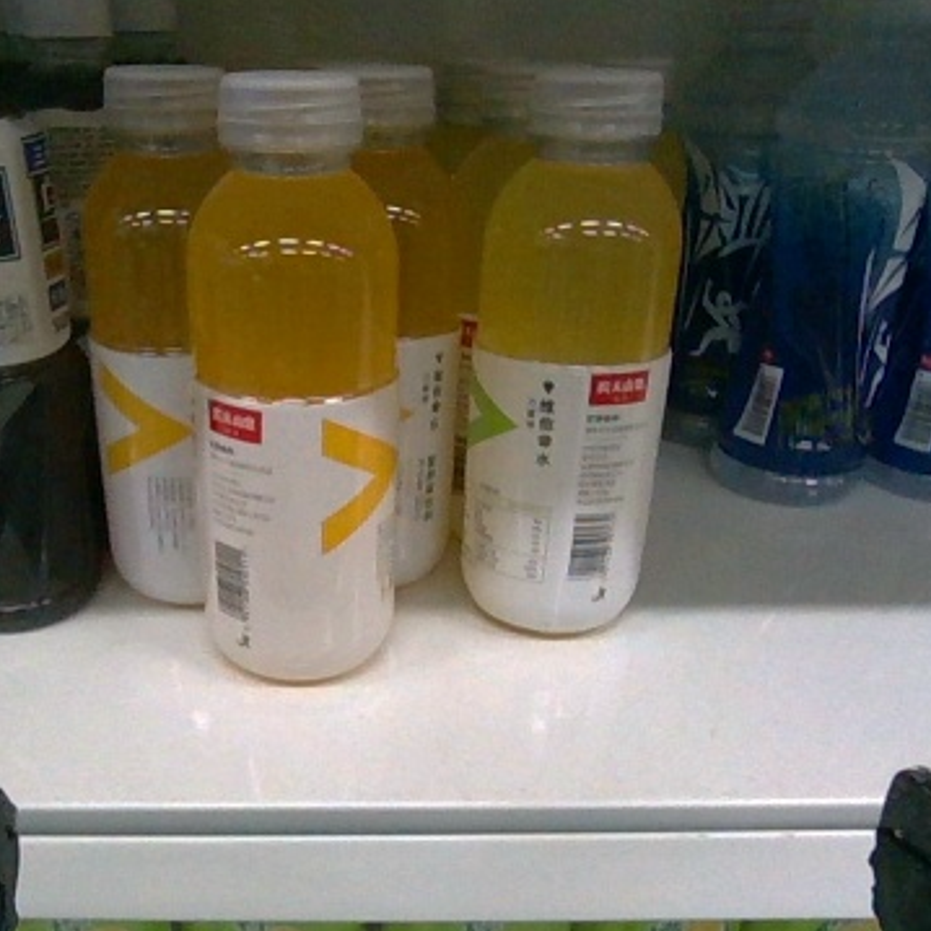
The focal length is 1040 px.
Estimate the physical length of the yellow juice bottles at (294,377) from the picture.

It's 18.2 cm long.

